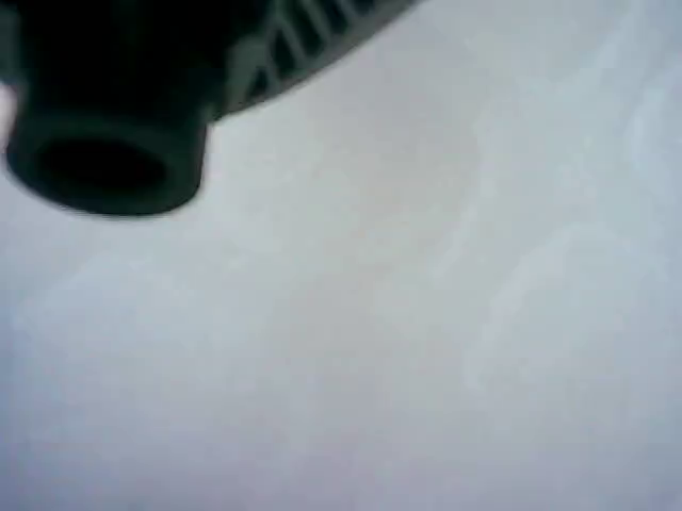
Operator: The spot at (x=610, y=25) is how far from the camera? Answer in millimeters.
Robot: 187
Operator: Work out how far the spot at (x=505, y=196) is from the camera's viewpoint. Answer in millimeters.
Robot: 207
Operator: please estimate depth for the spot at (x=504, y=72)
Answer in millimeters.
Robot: 193
